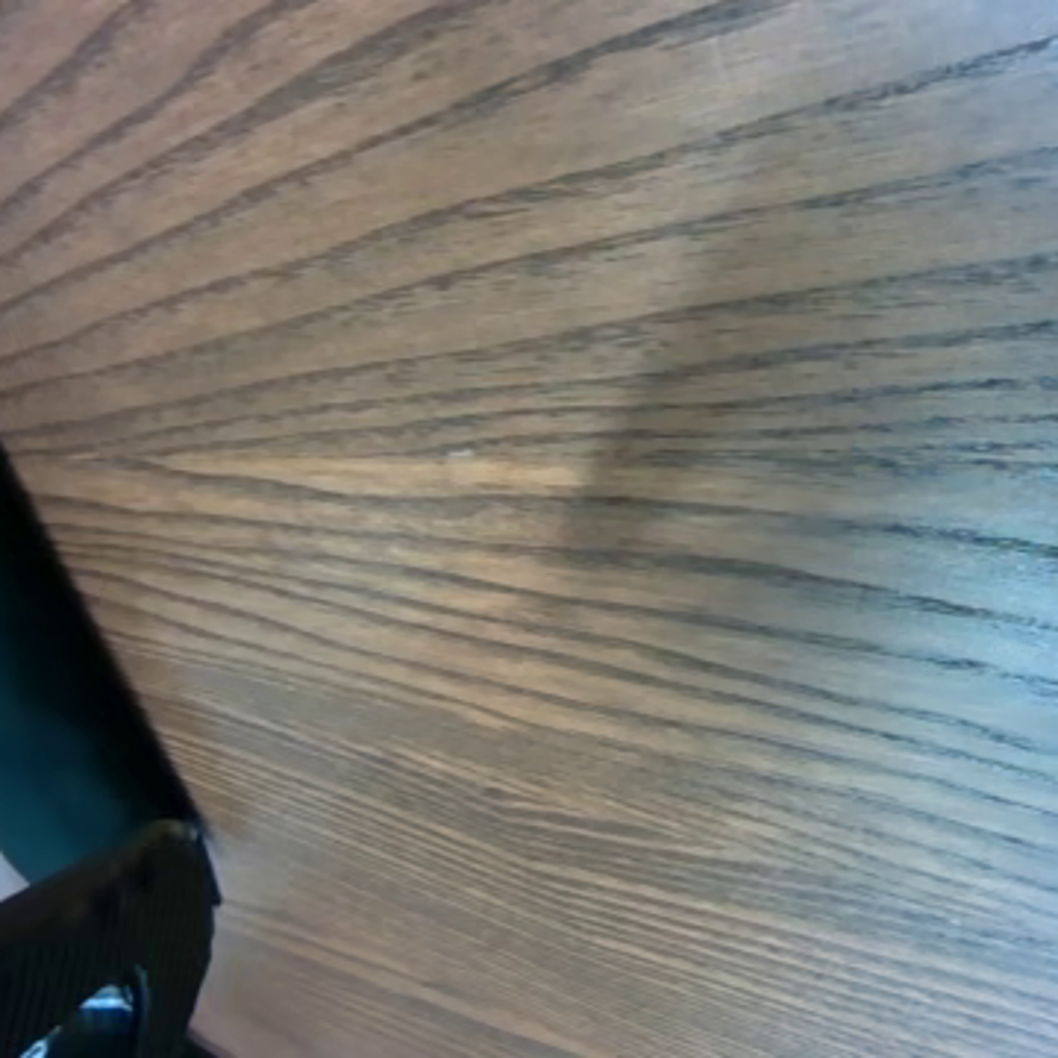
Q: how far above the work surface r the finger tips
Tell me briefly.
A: The tips are 3.8 cm up.
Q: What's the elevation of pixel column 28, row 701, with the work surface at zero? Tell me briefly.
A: Its height is 2.1 cm.
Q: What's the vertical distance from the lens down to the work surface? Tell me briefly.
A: The camera is at 8.5 cm.
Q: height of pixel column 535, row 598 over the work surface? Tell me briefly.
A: Its height is 0.0 cm.
